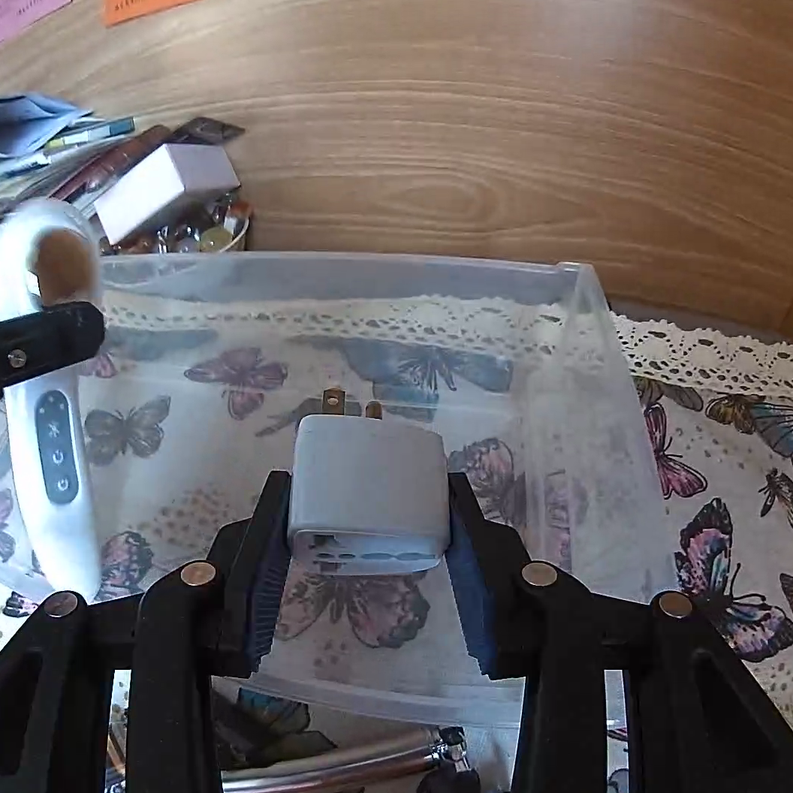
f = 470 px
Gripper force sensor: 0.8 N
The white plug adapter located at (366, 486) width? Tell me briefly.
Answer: I'd estimate 3.5 centimeters.
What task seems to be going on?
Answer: The gripper seems to be moving a white plug adapter into or out of a clear plastic bin.
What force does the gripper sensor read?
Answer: The gripper force sensor reads 0.8 N.
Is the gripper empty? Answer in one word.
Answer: No
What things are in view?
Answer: There is a white plug adapter in a black gripper, a clear plastic bin, a white handheld device with buttons, a small pale box, a metal tube, and a butterfly-print cloth with lace trim.
